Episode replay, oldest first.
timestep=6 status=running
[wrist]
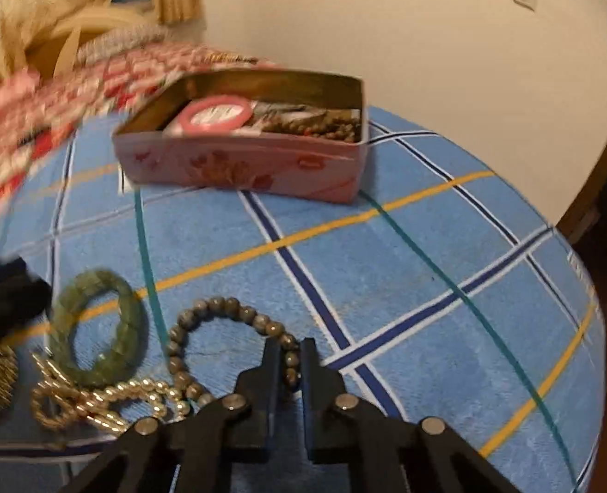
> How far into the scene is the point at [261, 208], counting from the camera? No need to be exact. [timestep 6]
I'd say 189 millimeters.
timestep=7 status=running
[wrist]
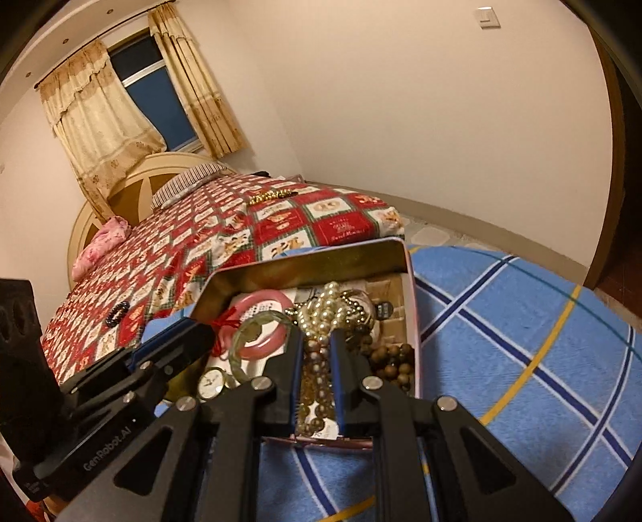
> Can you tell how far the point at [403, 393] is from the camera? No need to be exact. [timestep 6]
I'd estimate 109 millimeters.
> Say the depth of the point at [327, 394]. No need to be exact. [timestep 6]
The camera is 82 millimeters from the point at [327, 394].
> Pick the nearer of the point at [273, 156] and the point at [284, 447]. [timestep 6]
The point at [284, 447] is closer.
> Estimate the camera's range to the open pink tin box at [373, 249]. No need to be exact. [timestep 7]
About 197 millimeters from the camera.
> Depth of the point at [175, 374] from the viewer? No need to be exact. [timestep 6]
It's about 108 millimeters away.
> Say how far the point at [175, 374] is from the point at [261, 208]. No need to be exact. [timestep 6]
~119 millimeters
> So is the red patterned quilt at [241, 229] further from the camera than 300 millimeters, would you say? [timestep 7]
yep
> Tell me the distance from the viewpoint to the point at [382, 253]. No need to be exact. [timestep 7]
Maybe 199 millimeters.
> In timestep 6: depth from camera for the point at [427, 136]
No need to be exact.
I'd estimate 269 millimeters.
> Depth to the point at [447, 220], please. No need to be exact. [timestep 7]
It's roughly 1186 millimeters from the lens.
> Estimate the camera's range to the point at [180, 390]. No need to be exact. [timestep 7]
The point at [180, 390] sits about 178 millimeters away.
